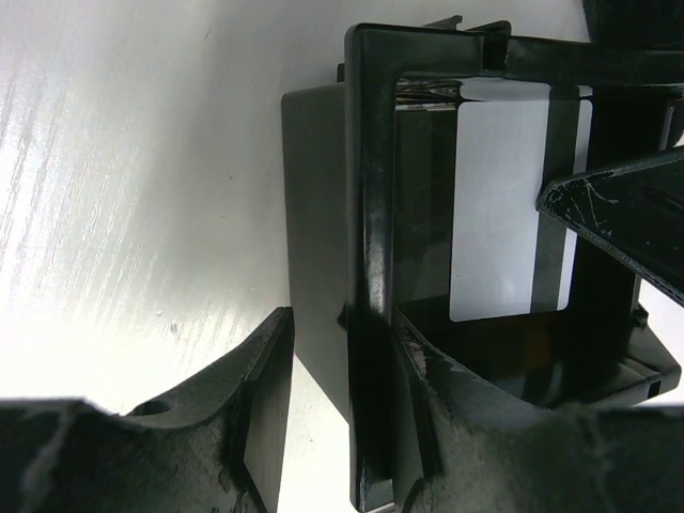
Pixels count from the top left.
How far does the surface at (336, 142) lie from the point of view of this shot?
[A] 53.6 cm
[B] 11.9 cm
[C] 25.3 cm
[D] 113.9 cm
B
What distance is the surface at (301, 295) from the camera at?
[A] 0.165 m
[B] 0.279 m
A
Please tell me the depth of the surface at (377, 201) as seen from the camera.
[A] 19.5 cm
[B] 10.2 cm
B
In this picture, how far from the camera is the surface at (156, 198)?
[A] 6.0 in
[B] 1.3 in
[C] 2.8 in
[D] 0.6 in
A
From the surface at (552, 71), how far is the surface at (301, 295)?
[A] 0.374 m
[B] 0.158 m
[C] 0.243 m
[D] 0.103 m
D
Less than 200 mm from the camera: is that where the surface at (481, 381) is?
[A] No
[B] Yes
B
